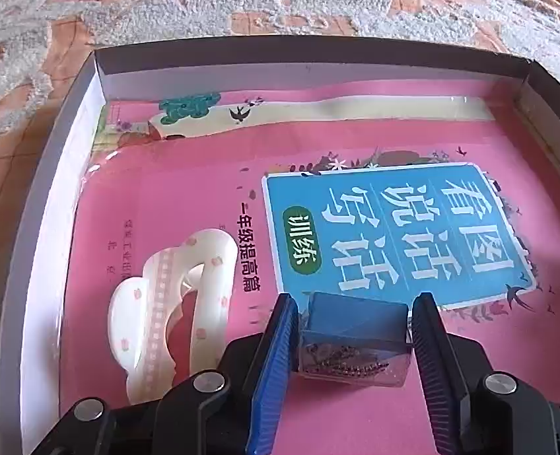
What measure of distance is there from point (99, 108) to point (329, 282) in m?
0.167

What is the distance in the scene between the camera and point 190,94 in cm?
23.4

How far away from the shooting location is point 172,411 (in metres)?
0.074

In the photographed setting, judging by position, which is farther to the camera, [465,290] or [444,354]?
[465,290]

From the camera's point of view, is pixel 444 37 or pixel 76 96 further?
pixel 444 37

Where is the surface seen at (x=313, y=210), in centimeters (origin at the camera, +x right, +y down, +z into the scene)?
(1.5, -0.8, 18.5)

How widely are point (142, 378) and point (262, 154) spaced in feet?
0.428

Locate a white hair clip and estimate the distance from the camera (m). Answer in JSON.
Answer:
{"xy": [169, 309], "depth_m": 0.130}

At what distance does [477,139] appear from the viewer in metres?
0.229

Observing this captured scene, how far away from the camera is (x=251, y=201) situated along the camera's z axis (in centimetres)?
18.9

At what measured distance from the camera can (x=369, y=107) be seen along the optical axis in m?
0.237

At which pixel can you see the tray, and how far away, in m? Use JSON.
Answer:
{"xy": [43, 198], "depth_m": 0.151}

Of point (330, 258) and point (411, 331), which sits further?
point (330, 258)

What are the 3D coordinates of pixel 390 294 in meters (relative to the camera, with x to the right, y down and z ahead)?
(0.045, 0.028, 0.162)

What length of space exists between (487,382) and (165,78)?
0.736 feet

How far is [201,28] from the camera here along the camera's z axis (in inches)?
11.63

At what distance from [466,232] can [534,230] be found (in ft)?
0.149

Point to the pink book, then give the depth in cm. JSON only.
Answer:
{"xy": [195, 210], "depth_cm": 18.5}

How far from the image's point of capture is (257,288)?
163 millimetres

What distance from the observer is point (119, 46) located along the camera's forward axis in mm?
207
